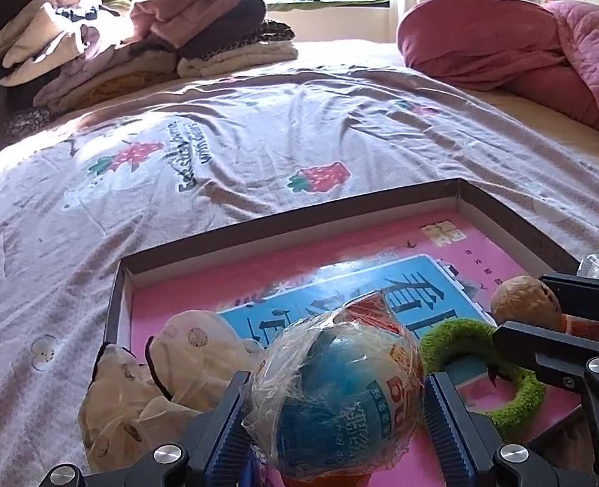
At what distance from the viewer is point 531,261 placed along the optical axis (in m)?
0.247

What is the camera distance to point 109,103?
93.7 centimetres

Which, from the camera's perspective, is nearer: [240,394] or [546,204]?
[240,394]

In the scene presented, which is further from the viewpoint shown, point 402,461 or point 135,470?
point 402,461

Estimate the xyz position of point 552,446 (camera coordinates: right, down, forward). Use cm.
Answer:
(12.5, 10.0, 13.7)

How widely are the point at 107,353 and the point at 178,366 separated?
0.110 feet

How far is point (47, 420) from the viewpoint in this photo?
0.181 metres

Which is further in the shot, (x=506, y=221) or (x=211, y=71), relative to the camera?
(x=211, y=71)

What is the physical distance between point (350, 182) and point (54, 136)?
0.674 m

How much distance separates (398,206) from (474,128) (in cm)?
29.2

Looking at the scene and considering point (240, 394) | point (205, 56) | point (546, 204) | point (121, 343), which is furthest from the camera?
point (205, 56)

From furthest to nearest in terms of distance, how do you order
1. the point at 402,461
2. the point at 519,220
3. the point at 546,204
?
the point at 546,204 > the point at 519,220 > the point at 402,461

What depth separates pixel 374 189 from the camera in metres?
0.379

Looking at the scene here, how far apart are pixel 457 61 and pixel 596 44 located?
329 mm

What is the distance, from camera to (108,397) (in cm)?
12.7

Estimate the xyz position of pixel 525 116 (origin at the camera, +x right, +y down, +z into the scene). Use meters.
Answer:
(0.407, -0.249, 0.583)

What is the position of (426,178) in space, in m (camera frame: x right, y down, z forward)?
(0.134, -0.072, 0.388)

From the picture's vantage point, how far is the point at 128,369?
0.442 ft

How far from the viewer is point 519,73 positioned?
662 millimetres

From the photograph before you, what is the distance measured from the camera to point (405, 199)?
0.317m

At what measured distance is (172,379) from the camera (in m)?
0.135

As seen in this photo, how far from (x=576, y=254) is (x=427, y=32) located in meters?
0.695

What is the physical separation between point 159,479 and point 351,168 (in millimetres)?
384
